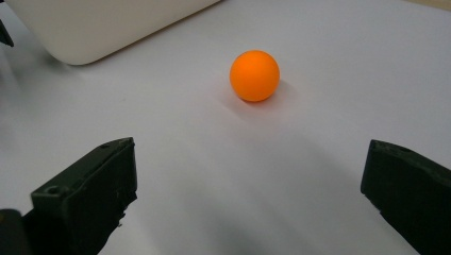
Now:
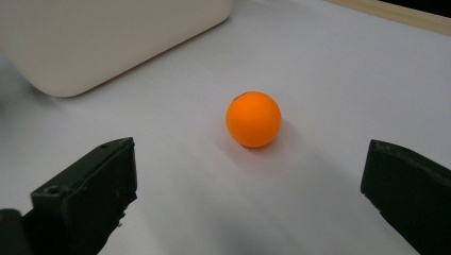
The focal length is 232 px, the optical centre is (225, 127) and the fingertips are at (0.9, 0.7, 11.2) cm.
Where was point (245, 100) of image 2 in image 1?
[247, 58]
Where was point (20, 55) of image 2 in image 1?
[41, 19]
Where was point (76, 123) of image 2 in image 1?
[90, 88]
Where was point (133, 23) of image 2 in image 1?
out of view
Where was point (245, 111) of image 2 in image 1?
[246, 67]
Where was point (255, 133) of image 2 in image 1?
[256, 88]
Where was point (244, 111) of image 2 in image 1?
[245, 67]
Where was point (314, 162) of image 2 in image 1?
[310, 119]
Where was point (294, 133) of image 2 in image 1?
[291, 91]
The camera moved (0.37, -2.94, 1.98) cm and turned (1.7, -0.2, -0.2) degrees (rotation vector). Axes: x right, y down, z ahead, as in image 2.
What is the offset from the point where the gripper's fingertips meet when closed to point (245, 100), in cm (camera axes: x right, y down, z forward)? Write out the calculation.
Same point in image 1: (247, 58)
Lens distortion: small
With the camera's turn undone = (247, 58) rotated by (-1.7, 0.2, 0.2) degrees = (248, 65)
Disparity in y = 65 - 100 = -35 px
Pixels from centre = 65 - 127 = -62 px
Depth = (focal length * move down - pixels from centre * move ahead) / disparity = (232 * (-2.94) - (-62) * 1.98) / (-35) = (-682.08 - (-122.76)) / (-35) = -559.32 / (-35) = 16.0 cm
Right of the camera = (x - centre x) * depth / focal length = (245 - 225) * 16.0 / 232 = 1.4 cm
Down from the camera = (y - centre y) * depth / focal length = (100 - 127) * 16.0 / 232 = -1.9 cm
From the fingertips = (right, down, depth) - fingertips = (1.4, -1.9, 16.0) - (0.9, 0.7, 11.2) = (0.5, -2.6, 4.8) cm
Would the fingertips close on that exact spot? no
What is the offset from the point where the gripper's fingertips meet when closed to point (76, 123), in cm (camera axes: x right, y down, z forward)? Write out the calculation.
Same point in image 1: (90, 88)
Lens distortion: small
With the camera's turn undone = (90, 88) rotated by (-1.7, 0.2, 0.2) degrees = (92, 95)
Disparity in y = 95 - 123 = -28 px
Pixels from centre = 95 - 127 = -32 px
Depth = (focal length * move down - pixels from centre * move ahead) / disparity = (232 * (-2.94) - (-32) * 1.98) / (-28) = (-682.08 - (-63.36)) / (-28) = -618.72 / (-28) = 22.1 cm
Right of the camera = (x - centre x) * depth / focal length = (76 - 225) * 22.1 / 232 = -14.2 cm
Down from the camera = (y - centre y) * depth / focal length = (123 - 127) * 22.1 / 232 = -0.4 cm
From the fingertips = (right, down, depth) - fingertips = (-14.2, -0.4, 22.1) - (0.9, 0.7, 11.2) = (-15.1, -1.1, 10.9) cm
Would the fingertips close on that exact spot? no
